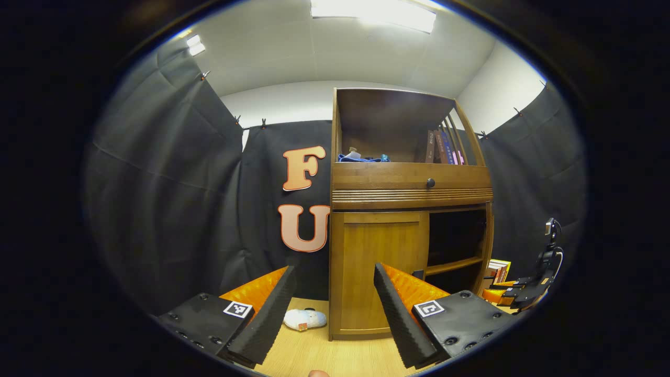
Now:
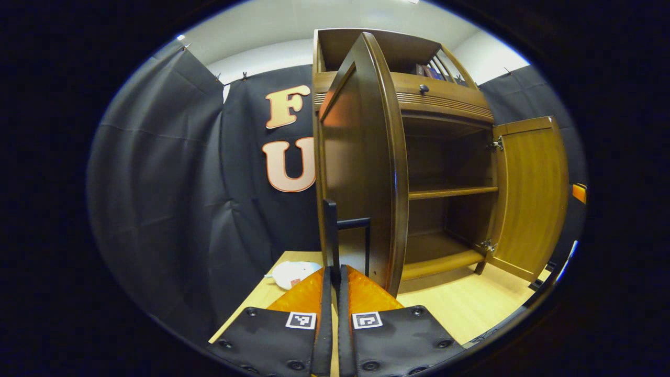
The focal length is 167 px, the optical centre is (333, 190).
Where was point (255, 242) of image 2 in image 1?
hidden
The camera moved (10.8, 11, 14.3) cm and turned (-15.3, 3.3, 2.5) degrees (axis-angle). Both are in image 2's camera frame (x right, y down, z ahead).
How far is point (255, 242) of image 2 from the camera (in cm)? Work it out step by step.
In image 1: hidden, so can't triangulate
Depth ~ 74.5 cm
